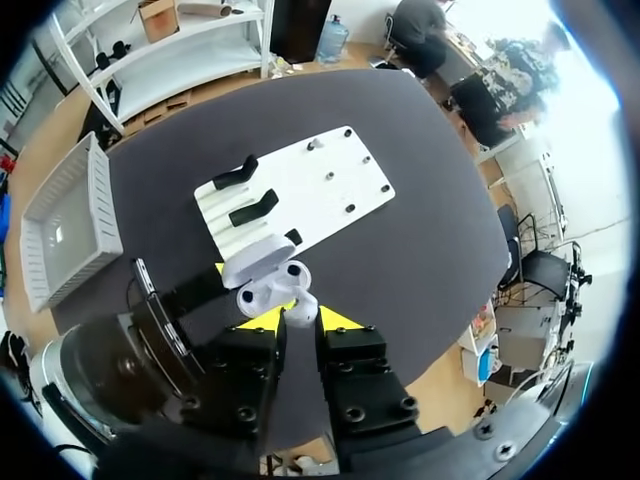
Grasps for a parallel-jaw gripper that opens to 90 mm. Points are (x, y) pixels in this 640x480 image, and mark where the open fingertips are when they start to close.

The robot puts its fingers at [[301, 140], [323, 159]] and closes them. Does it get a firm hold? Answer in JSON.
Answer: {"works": true}

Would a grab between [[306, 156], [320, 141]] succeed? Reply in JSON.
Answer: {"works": true}

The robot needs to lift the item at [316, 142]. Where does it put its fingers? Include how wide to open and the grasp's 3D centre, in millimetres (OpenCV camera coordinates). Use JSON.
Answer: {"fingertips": [[306, 141], [321, 156]], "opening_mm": 36, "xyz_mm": [10, -137, 323]}

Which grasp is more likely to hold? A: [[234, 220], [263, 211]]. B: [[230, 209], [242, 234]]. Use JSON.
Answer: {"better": "B", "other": "too_narrow"}

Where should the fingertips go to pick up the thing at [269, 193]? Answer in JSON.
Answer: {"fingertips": [[247, 200], [261, 226]]}

